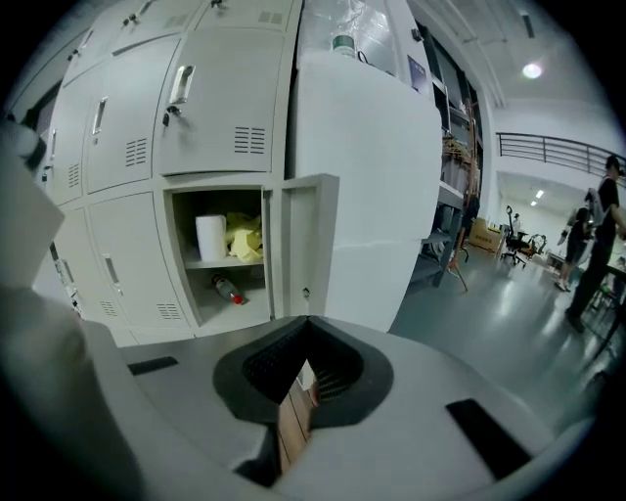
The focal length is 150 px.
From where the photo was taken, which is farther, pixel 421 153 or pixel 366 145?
pixel 421 153

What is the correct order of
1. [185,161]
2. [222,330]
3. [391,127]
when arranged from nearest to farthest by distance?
[185,161] < [391,127] < [222,330]

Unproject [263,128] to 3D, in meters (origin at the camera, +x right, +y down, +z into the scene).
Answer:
(-0.109, -0.270, 0.274)

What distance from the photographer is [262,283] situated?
664mm

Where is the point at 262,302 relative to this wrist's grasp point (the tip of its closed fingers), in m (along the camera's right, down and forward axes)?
(-0.187, 0.168, 0.442)

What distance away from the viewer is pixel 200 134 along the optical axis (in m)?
0.223

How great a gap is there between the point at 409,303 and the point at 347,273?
0.754 m

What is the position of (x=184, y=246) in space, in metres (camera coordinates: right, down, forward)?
(-0.424, -0.003, 0.403)

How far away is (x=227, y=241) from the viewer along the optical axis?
44.8cm

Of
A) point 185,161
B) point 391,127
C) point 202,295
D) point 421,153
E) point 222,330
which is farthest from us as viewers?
point 202,295

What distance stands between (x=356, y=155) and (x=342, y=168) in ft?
0.164

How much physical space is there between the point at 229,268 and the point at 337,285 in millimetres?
580

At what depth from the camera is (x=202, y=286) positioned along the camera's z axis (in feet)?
1.733

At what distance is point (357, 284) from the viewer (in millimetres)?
429

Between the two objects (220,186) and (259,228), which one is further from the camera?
(259,228)

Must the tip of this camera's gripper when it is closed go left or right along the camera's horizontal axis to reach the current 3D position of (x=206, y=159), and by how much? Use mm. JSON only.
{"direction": "left", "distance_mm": 218}

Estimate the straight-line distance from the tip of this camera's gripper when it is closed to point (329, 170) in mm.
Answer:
306

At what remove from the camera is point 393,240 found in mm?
425

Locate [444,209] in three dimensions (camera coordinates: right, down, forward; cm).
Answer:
(135.9, -38.0, 118.2)

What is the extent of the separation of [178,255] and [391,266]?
0.644 metres

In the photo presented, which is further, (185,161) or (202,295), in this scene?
(202,295)

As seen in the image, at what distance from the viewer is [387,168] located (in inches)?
13.26

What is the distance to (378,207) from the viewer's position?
1.218 feet

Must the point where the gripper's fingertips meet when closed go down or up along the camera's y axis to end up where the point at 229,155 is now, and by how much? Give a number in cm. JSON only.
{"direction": "up", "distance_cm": 25.5}

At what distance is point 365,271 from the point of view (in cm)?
42.3

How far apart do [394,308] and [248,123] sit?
0.809m

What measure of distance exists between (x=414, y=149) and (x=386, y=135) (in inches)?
4.31
